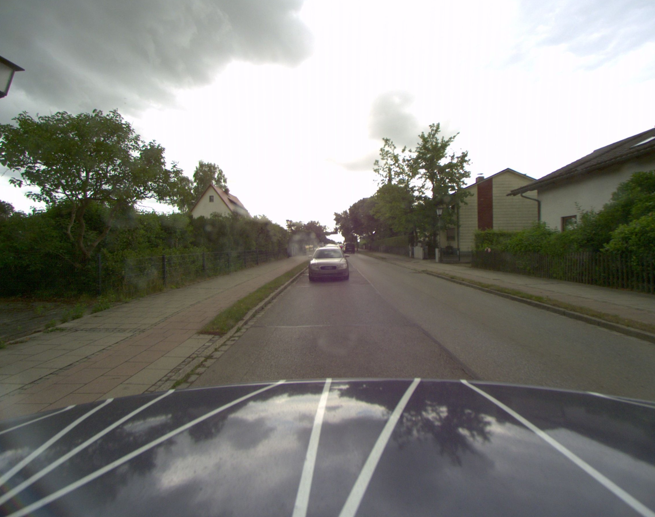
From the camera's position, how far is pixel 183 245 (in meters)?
11.6

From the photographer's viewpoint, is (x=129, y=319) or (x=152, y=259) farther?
(x=152, y=259)

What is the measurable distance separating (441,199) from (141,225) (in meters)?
24.8

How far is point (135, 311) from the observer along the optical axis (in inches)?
249

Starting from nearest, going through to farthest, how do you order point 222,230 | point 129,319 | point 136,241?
point 129,319
point 136,241
point 222,230

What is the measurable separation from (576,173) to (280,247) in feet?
70.9

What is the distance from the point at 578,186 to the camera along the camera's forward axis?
13.1 metres

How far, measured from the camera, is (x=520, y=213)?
1009 inches

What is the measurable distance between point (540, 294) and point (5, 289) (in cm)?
1453

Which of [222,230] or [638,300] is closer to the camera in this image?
[638,300]

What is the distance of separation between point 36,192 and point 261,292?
5482 millimetres

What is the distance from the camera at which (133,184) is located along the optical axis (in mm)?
5447

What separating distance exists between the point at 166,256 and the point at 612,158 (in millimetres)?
19055

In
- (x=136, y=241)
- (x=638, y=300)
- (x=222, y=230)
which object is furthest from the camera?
(x=222, y=230)

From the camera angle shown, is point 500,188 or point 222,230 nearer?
point 222,230

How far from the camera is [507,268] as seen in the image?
1189 cm

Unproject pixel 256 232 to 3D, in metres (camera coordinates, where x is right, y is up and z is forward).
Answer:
(-5.64, 2.11, 20.86)

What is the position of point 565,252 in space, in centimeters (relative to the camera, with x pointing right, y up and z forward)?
(815, 22, 888)

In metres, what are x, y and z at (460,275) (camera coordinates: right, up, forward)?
(6.46, -0.80, 12.66)

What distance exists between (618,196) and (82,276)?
16912 mm

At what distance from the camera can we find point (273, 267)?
17.5 m

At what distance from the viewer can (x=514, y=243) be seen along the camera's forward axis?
11467 mm

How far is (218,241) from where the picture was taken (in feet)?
43.0
